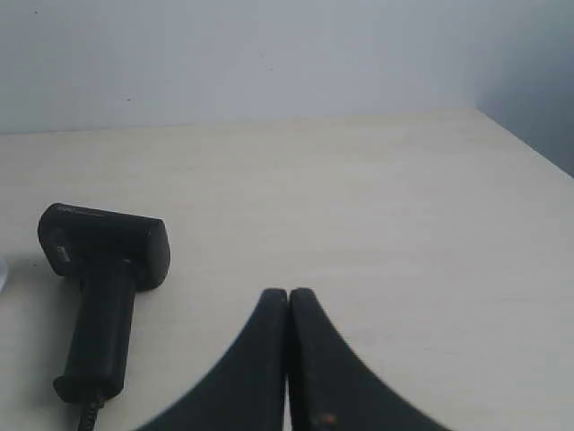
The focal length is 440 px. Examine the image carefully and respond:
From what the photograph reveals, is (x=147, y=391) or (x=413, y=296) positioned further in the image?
(x=413, y=296)

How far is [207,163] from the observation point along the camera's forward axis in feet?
1.835

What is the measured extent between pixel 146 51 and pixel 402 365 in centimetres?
52.9

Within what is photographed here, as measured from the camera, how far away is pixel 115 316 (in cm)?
31.0

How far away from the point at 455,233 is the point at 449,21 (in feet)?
1.241

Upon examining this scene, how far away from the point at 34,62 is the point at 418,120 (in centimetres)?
56.0

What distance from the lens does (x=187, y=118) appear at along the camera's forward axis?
0.694 m

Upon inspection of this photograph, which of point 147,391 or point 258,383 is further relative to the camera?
point 147,391

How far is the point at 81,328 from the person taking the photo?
30.3 centimetres

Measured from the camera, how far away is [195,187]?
1.676 ft

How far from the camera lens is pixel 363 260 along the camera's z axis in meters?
0.411

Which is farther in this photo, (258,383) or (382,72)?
(382,72)

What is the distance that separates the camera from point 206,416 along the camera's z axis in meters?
0.063

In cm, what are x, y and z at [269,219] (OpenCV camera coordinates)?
(-1.7, 2.2, 46.0)

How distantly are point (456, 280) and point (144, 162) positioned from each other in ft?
1.273

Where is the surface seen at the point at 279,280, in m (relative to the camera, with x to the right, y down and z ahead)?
(-0.006, 0.072, 0.385)

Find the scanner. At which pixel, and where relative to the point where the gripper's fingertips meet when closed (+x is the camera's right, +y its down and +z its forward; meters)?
(100, 286), offset (-0.137, 0.031, 0.206)

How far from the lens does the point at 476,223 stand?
0.467 meters
